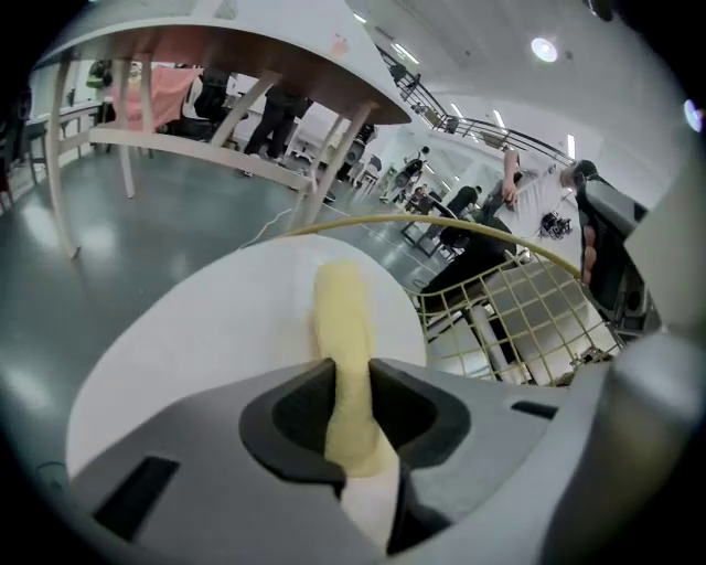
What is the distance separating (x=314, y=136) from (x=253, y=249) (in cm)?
362.5

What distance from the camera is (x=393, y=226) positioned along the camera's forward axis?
2.699 metres

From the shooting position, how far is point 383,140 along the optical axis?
10.488ft

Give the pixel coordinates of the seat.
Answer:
[200,332]

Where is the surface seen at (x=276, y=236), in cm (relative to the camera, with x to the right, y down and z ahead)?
(-44.6, -24.5, 92.9)

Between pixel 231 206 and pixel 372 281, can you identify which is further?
pixel 231 206

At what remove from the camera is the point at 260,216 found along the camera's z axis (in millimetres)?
985

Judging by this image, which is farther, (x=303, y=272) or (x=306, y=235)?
(x=306, y=235)

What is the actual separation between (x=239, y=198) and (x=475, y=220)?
1.691m

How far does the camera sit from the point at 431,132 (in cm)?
423.0

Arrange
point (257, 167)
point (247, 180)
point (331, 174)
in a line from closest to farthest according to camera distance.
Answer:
point (331, 174), point (257, 167), point (247, 180)

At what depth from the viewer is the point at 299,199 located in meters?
0.781

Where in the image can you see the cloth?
(343, 321)

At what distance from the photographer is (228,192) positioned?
0.963 metres

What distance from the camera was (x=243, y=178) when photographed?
1196mm

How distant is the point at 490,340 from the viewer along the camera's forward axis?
0.531 m

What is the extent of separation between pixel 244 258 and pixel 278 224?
982mm

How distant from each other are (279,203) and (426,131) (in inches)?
243.66

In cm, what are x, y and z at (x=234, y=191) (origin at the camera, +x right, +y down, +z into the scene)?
(-86.9, -64.3, 100.6)
